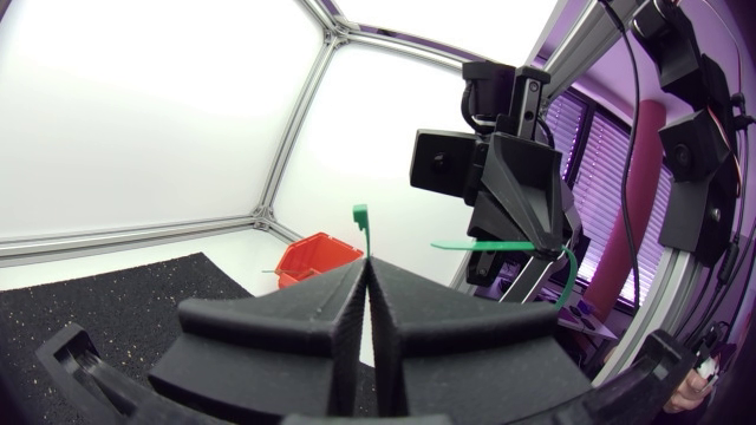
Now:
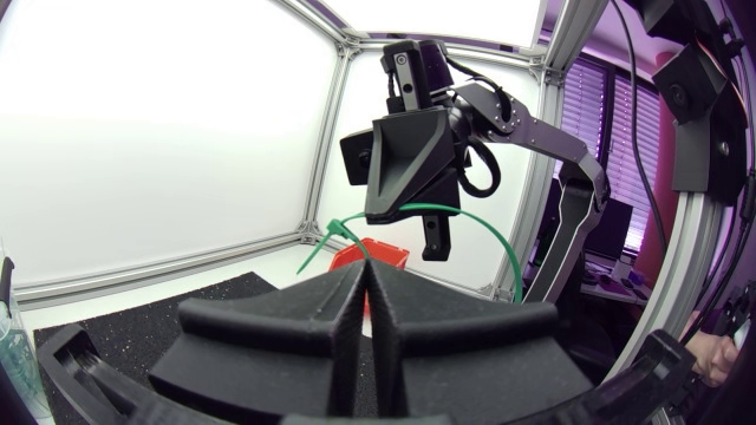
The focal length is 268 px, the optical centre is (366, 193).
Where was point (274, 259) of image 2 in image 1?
[225, 241]
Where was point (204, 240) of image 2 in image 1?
[157, 213]
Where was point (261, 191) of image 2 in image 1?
[221, 169]
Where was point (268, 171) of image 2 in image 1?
[231, 150]
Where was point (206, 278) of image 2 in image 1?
[152, 253]
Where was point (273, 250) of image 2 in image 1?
[224, 232]
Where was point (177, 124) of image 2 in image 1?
[148, 85]
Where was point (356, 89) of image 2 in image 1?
[335, 79]
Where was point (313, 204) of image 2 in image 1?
[271, 191]
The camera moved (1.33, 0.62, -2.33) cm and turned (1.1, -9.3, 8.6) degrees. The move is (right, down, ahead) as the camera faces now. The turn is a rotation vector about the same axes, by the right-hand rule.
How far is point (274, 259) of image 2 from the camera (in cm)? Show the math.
In image 1: (225, 241)
Lens distortion: too large to triangulate
Estimated depth ≈ 78.0 cm
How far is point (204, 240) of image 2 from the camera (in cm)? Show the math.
In image 1: (157, 213)
Lens distortion: too large to triangulate
Estimated depth ≈ 62.0 cm
